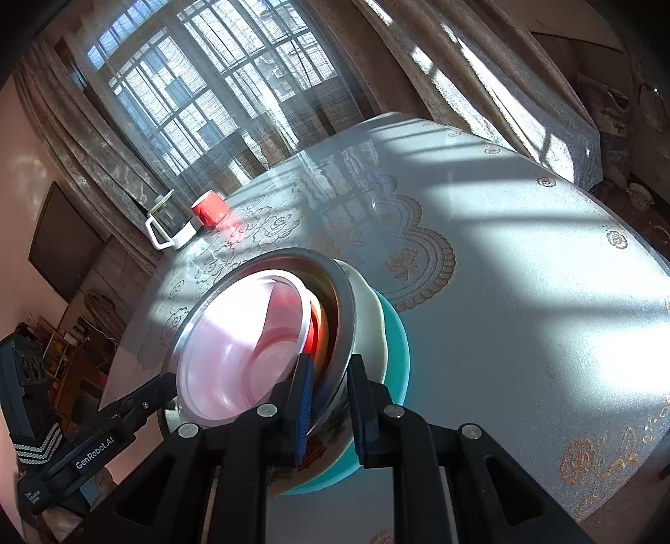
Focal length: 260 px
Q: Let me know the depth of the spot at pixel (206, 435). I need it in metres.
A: Around 0.068 metres
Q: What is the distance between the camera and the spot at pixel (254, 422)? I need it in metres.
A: Around 0.071 metres
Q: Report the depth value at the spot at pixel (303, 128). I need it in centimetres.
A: Around 93.2 centimetres
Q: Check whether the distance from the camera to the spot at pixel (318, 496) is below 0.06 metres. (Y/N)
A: N
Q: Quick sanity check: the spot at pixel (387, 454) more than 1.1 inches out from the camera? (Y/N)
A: Y
